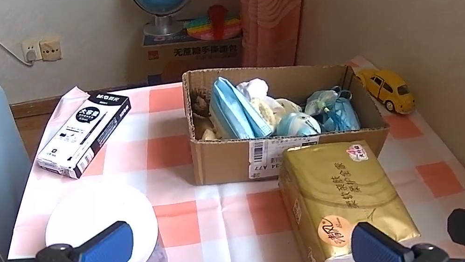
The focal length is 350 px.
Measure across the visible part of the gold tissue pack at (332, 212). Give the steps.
True span ≈ 10.7 cm
Opposite edges: (291, 226), (396, 191)
Span in pixels = √((396 − 291)² + (226 − 191)²) = 111 px
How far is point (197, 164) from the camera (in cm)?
36.4
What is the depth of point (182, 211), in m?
0.365
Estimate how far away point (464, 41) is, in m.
0.390
